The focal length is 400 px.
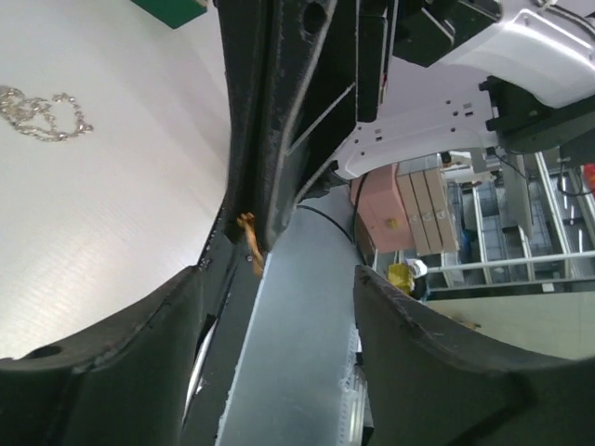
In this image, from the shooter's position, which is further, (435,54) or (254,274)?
(254,274)

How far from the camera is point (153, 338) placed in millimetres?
87

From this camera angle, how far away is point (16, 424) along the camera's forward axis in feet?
0.154

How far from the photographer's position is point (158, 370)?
9.0 centimetres

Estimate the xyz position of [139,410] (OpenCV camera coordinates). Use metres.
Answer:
(-0.032, 0.038, 0.079)

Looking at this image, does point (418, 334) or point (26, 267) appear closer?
point (418, 334)

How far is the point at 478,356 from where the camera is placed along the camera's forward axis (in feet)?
0.218

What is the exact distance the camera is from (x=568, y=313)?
3672 mm

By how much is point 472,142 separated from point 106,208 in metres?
0.396

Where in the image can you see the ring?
(249, 241)

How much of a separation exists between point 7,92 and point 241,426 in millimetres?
444

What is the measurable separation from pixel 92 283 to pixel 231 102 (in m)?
0.290

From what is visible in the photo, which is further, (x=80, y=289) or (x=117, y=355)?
(x=80, y=289)

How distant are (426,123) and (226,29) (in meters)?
0.377

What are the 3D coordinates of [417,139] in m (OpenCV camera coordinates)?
(0.140, -0.097, 0.473)

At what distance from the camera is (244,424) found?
509 mm

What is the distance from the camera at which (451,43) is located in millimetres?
245

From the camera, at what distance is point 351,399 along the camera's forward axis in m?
0.821
